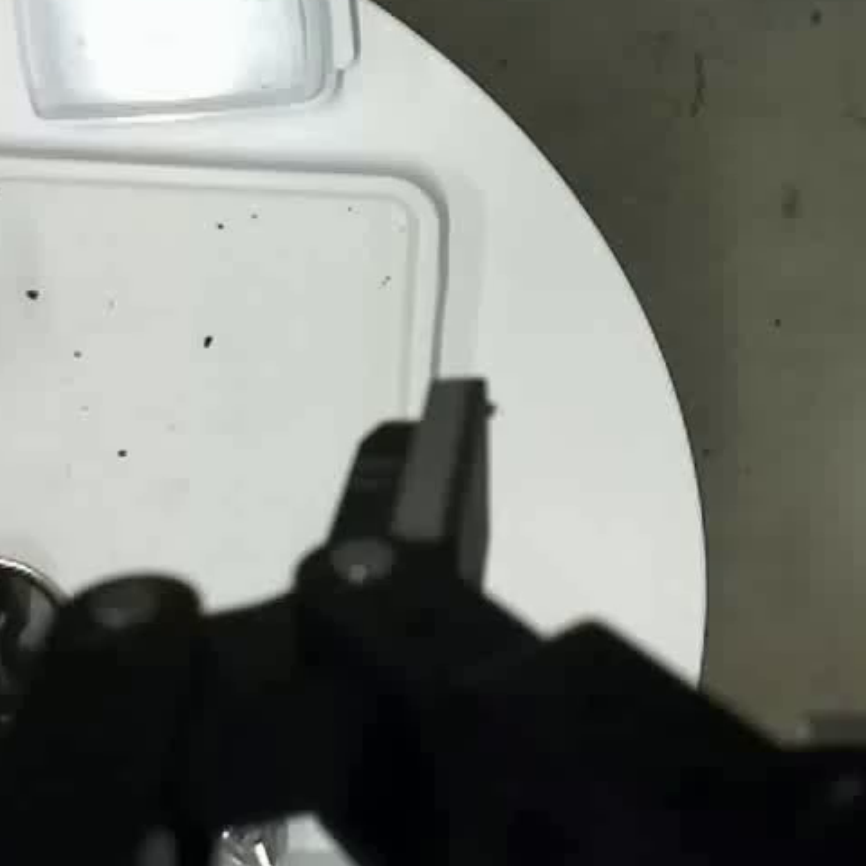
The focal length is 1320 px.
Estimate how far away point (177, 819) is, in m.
0.092
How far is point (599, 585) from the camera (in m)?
0.822
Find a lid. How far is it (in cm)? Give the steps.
Location: (181, 20)
Opposite edges: (19, 31), (350, 12)
Span in pixels = √((350 - 19)² + (31 - 12)²) = 332 px
Real span ≈ 16.8 cm
Distance from the camera = focal length · real span / span in pixels = 1320 · 16.8 / 332 = 66.8 cm
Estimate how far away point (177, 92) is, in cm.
69.7
